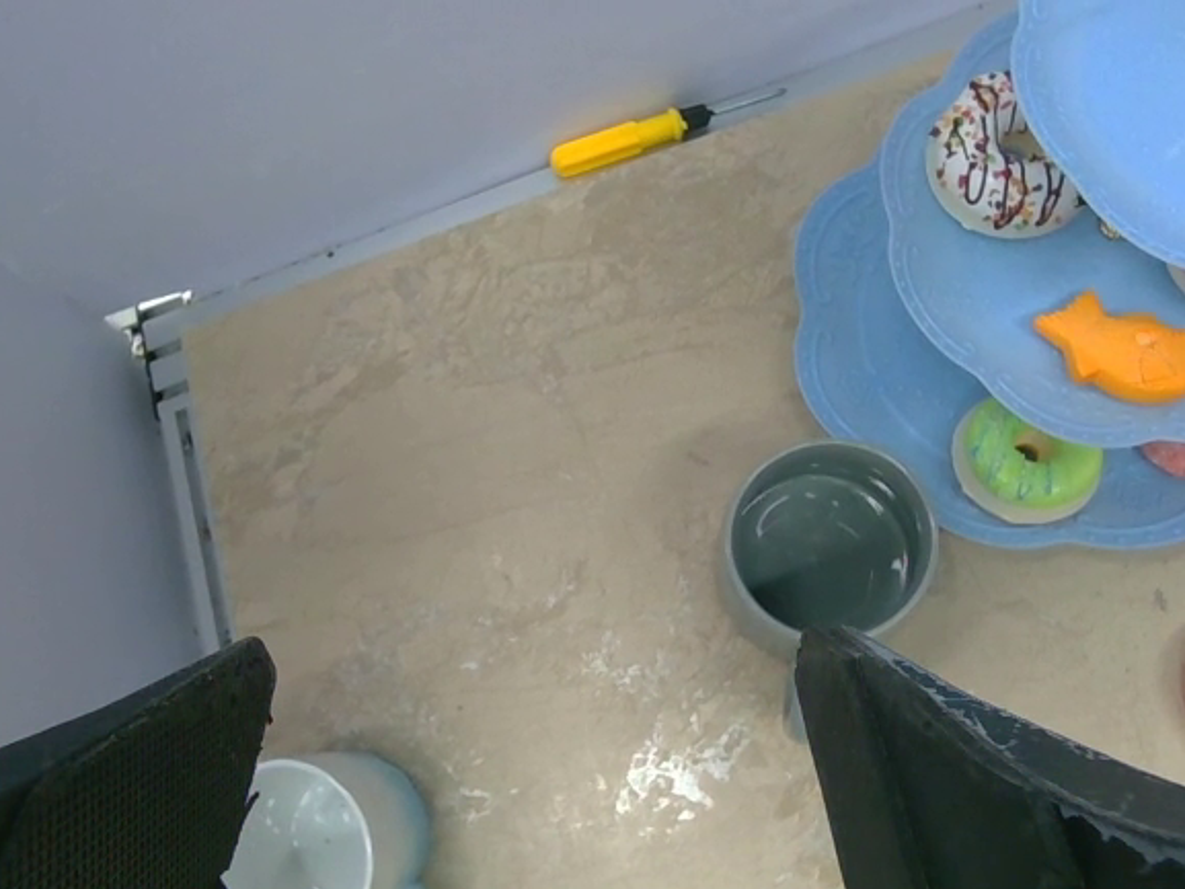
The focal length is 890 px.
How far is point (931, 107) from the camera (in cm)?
36.8
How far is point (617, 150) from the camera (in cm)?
53.4
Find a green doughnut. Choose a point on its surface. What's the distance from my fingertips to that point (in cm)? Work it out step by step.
Where the fingertips would meet: at (547, 650), depth ≈ 14.8 cm
Green doughnut: at (1025, 471), depth ≈ 41.3 cm
Forward = object depth − fingertip depth = 41.3 − 14.8 = 26.5 cm
Right of the fingertips ≈ 21.1 cm
Down from the fingertips ≈ -3.9 cm
Straight-line distance = √(forward² + right² + down²) = √(26.5² + 21.1² + (-3.9)²) = 34.1 cm
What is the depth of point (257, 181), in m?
0.501
